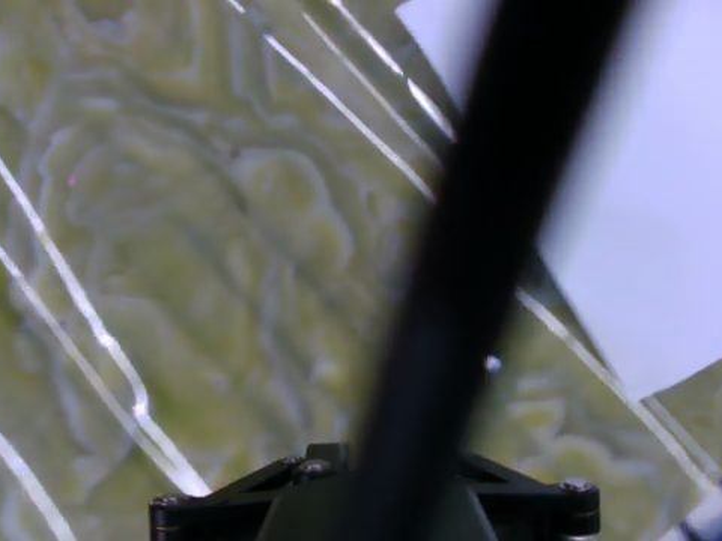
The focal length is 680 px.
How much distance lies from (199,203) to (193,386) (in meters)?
0.118

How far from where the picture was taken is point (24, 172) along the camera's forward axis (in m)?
0.435

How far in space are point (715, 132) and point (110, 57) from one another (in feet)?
1.290

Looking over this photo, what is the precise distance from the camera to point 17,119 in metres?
0.434

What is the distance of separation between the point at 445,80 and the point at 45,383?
0.322m

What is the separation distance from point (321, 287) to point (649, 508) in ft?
0.846

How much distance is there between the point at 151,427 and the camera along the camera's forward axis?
44.0 centimetres

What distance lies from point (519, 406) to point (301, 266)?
169 millimetres

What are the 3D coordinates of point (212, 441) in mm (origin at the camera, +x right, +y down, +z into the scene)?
(-96, 110, 441)

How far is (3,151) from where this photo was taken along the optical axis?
0.435 meters

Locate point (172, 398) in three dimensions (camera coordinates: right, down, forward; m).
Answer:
(-0.121, 0.083, 0.440)

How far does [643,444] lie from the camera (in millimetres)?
439

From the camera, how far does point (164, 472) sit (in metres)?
0.440

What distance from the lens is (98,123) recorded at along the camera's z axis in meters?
0.436

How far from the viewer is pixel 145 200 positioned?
0.437 m

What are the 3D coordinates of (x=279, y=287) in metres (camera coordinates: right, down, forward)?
(-0.053, 0.011, 0.440)

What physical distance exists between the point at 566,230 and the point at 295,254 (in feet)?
0.581

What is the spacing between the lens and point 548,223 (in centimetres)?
44.1
